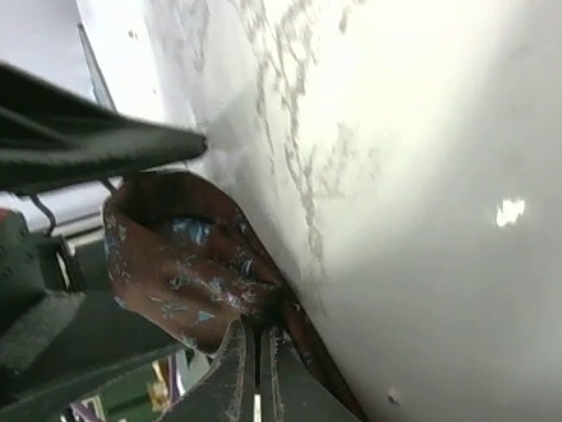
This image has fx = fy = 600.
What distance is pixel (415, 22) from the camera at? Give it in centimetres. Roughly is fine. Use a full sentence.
The camera sees pixel (415, 22) at a depth of 7 cm.
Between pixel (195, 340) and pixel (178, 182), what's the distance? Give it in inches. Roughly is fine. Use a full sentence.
Pixel (178, 182) lies at a distance from pixel (195, 340) of about 2 in.
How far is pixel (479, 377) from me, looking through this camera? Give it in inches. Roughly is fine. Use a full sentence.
Seen from the camera, pixel (479, 377) lies at a depth of 3 in.
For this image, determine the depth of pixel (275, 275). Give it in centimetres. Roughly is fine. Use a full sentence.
The z-distance from the camera to pixel (275, 275) is 15 cm.
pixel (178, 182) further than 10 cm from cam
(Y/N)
Y
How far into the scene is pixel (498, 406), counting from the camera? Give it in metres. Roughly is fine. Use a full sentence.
Along the camera's viewing axis, pixel (498, 406) is 0.07 m out.
